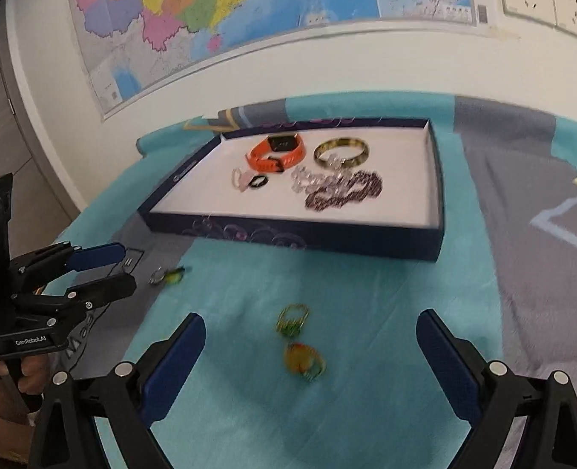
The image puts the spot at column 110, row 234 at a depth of 31 cm.
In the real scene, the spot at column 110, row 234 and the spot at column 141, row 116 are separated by 40 cm, point to point.
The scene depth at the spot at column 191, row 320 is 10 cm.
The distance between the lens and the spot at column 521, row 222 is 15 cm.
